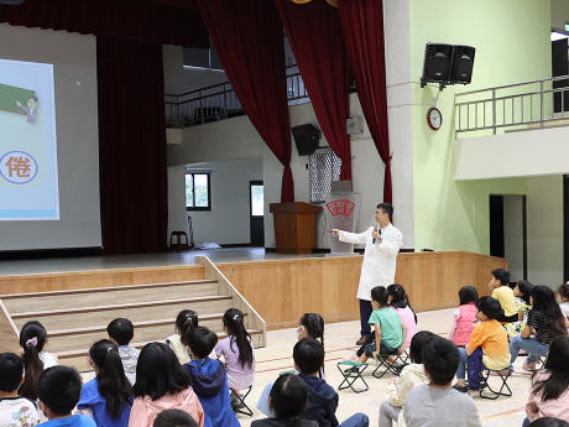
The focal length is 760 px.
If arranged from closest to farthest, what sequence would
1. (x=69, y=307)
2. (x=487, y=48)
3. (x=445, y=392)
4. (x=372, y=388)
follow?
(x=445, y=392)
(x=372, y=388)
(x=69, y=307)
(x=487, y=48)

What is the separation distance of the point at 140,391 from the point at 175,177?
44.2 ft

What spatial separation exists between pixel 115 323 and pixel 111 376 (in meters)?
1.09

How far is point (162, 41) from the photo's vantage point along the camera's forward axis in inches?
502

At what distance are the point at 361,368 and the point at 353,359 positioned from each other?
0.90 metres

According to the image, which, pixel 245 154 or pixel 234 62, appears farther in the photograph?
pixel 245 154

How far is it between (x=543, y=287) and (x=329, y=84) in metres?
6.23

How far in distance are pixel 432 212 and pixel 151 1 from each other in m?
5.39

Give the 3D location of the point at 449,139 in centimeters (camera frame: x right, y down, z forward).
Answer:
(245, -109, 1150)

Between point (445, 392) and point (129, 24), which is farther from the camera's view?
point (129, 24)

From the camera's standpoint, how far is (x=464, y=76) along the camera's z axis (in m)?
11.0

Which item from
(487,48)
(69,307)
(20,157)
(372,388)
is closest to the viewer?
(372,388)

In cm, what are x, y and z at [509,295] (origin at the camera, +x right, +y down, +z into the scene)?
(185, 68, 631)

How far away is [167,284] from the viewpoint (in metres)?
8.49

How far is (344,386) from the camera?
19.9 ft

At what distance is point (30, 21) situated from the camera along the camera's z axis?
1109 cm

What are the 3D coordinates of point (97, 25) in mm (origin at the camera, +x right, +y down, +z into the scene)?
(-2855, -2849, 11759)

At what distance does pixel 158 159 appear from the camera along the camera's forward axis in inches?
556

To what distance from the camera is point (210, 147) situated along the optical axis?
1461 centimetres

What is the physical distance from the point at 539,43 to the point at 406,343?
8.61m

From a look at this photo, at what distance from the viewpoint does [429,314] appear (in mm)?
10398

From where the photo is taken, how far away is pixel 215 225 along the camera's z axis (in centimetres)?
1800
